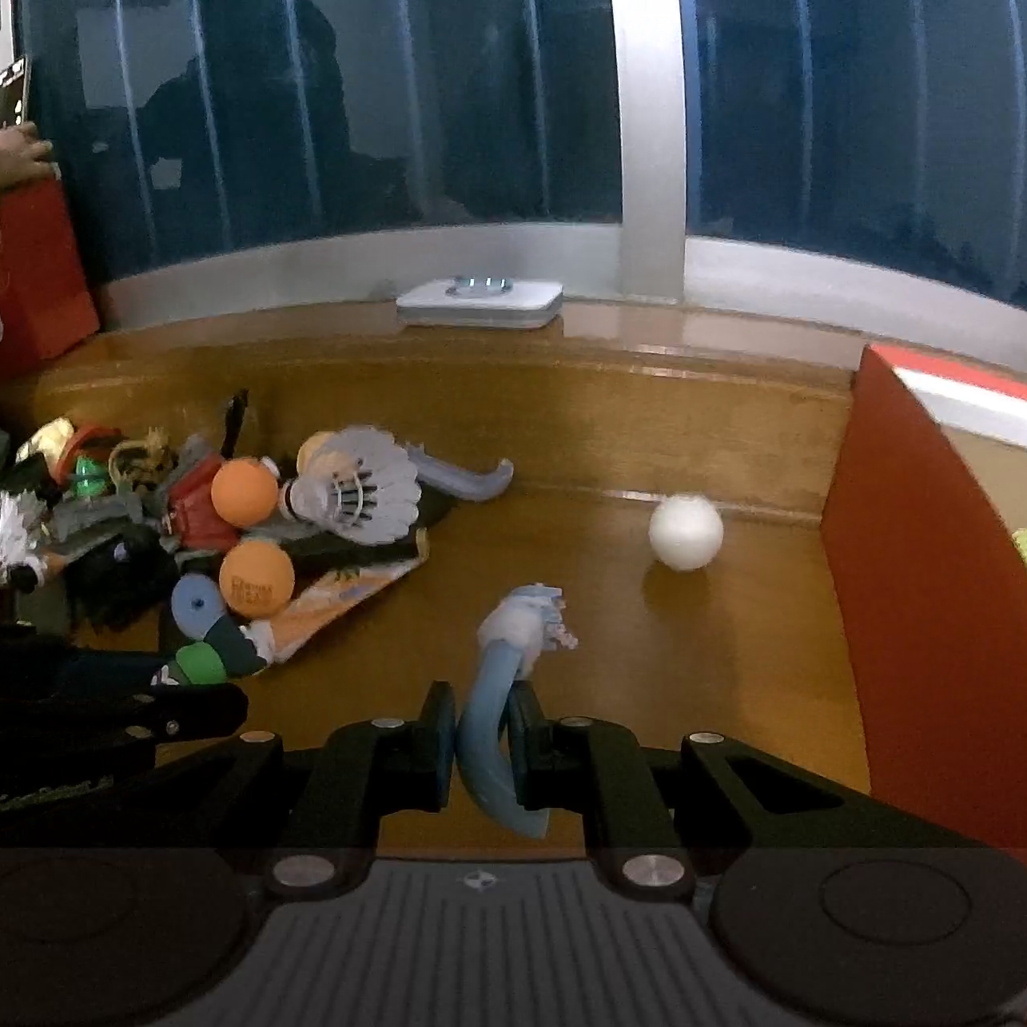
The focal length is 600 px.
Measured in real life, the narrower of the white ball and the white shuttlecock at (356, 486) is the white ball.
camera-frame move from the white ball at (685, 529) to the white shuttlecock at (356, 486): 17.2cm to the left, 2.6cm up and 4.3cm forward
In image terms, the vertical direction the white ball must move to reach the red box at (19, 259) is up.
